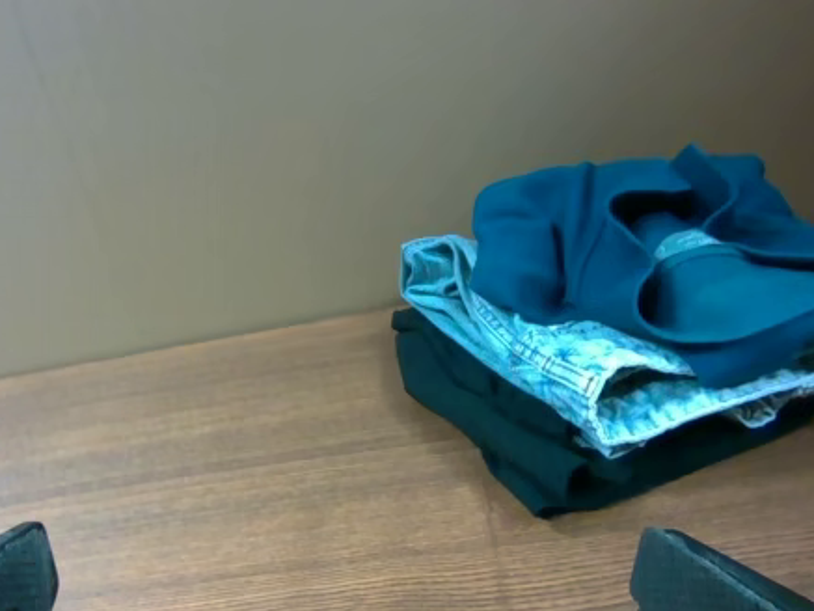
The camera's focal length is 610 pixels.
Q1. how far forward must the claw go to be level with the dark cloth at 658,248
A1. approximately 271 millimeters

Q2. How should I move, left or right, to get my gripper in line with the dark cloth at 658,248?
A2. right

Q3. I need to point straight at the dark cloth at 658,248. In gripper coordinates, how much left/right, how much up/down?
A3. 174 millimeters to the right, 30 millimeters down

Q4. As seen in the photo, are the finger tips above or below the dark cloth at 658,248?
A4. below

